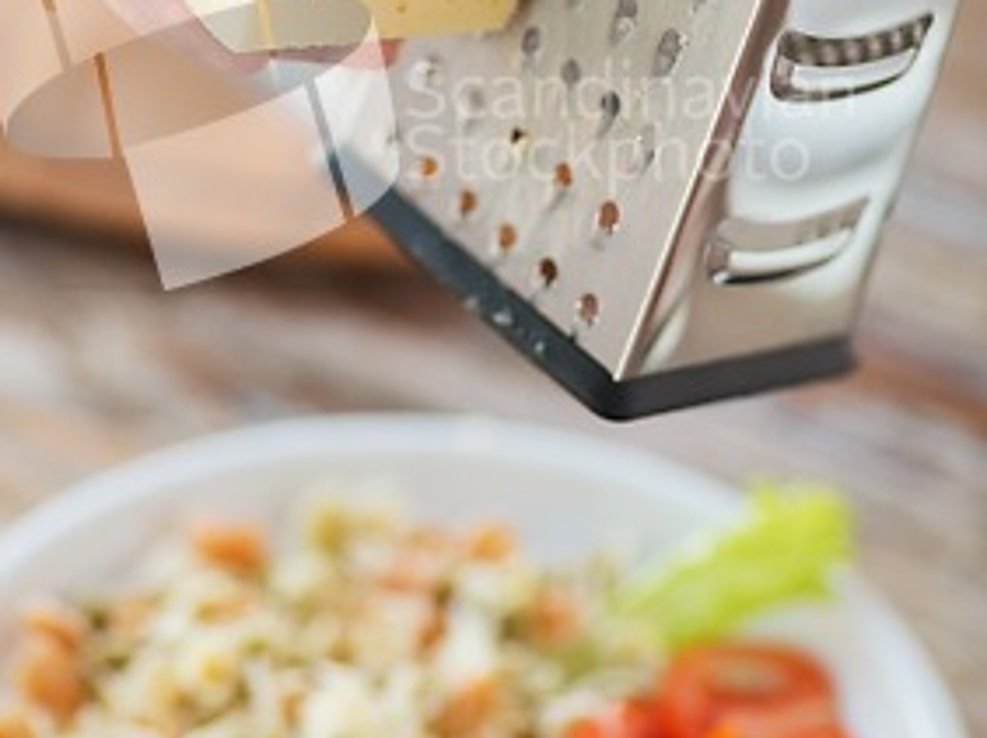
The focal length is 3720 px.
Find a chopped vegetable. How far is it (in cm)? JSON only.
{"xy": [743, 568], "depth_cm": 86.2}
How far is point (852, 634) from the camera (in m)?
0.864
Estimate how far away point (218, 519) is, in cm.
89.2
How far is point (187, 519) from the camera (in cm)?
89.1
